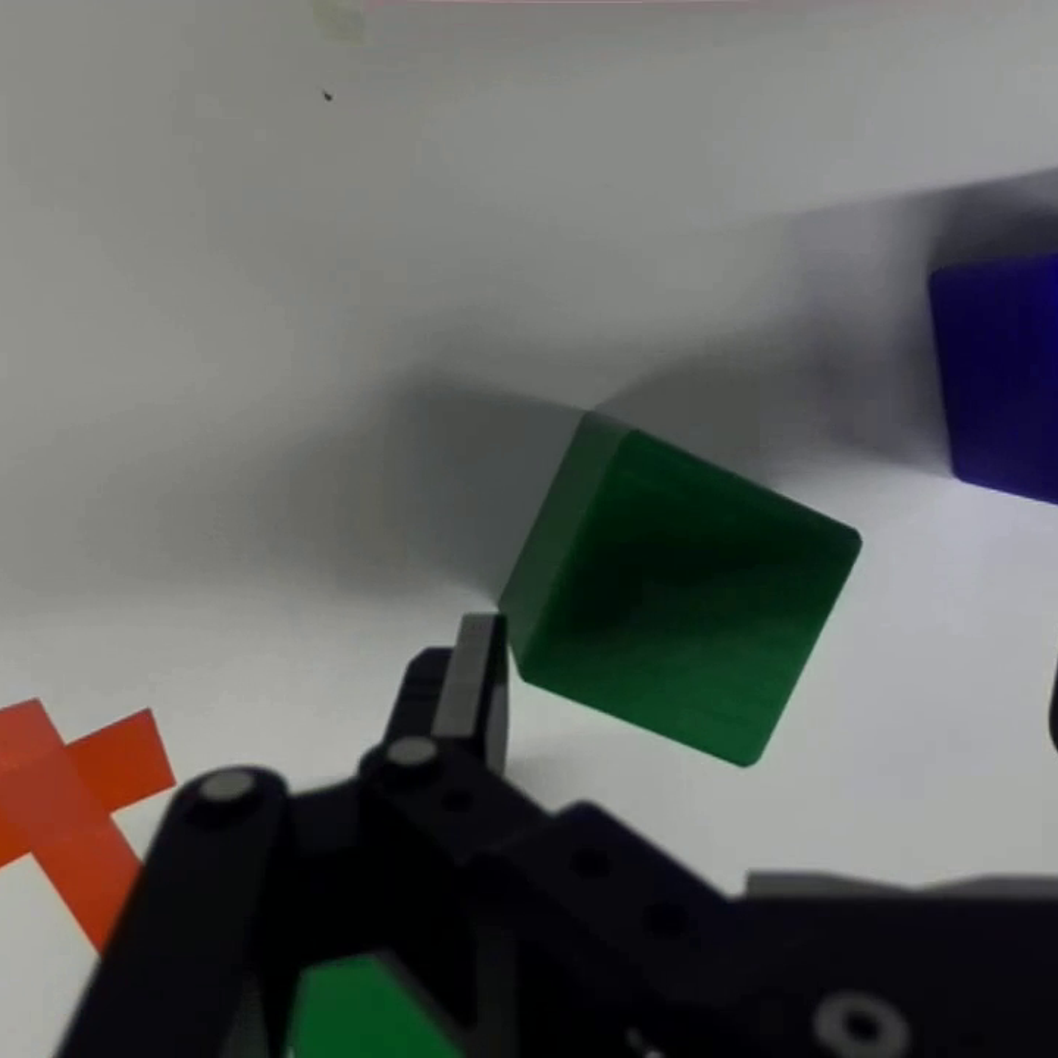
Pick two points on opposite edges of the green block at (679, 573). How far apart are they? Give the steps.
Physical size ≈ 4.8 cm
Edge pixels: (614, 715), (727, 470)
Size in the image = √((727 − 614)² + (715 − 470)²) = 270 px
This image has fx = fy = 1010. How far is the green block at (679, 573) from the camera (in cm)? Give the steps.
Distance from the camera = focal length × physical size ÷ size in the image = 1010 × 4.8 ÷ 270 = 18.0 cm
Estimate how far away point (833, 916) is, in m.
0.083
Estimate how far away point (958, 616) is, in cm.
24.6
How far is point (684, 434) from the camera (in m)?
0.226
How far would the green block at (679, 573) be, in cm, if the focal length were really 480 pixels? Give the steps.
Distance from the camera = focal length × physical size ÷ size in the image = 480 × 4.8 ÷ 270 = 8.5 cm
